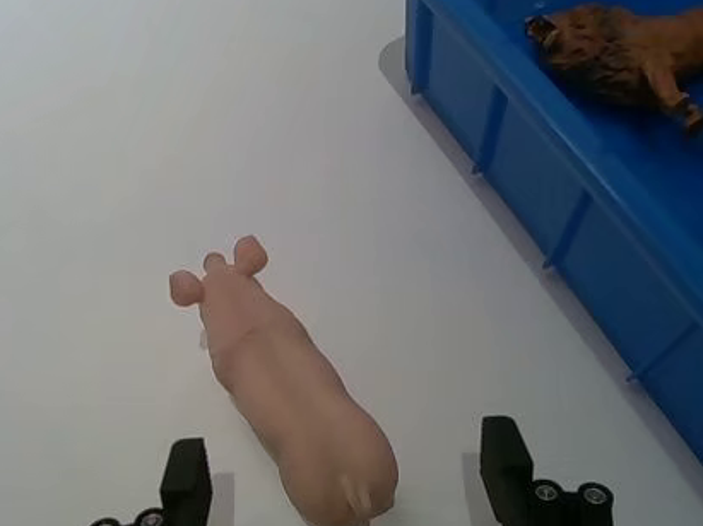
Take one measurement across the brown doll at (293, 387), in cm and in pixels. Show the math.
Actual size ≈ 2.6 cm
Edges: (244, 417), (331, 365)
Size in the image = sqrt((331 - 244)^2 + (417 - 365)^2) = 101 px
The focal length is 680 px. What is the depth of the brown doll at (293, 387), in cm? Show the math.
Depth = focal length * actual size / size in the image = 680 * 2.6 / 101 = 17.5 cm
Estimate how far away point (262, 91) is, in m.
0.291
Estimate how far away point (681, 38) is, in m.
0.251
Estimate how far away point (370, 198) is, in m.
0.261
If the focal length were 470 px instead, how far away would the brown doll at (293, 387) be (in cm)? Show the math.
Depth = focal length * actual size / size in the image = 470 * 2.6 / 101 = 12.1 cm
